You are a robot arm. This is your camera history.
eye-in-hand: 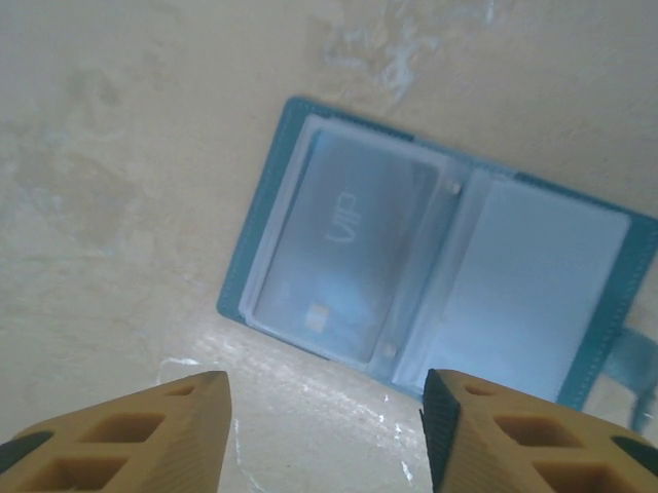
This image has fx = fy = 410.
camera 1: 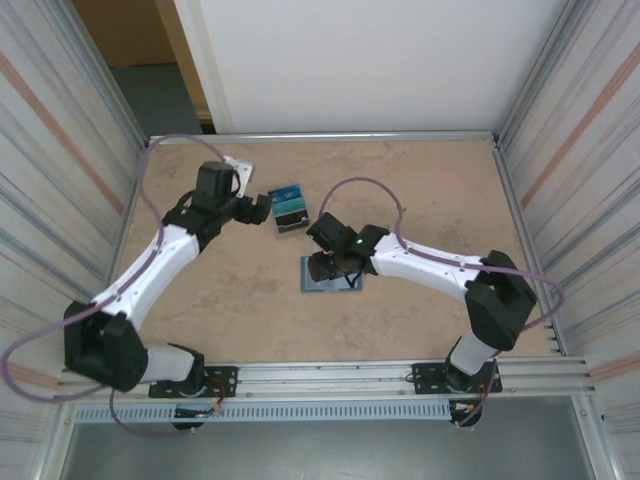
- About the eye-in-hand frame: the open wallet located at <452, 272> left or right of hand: right
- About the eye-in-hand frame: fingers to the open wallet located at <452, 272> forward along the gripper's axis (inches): 2.9
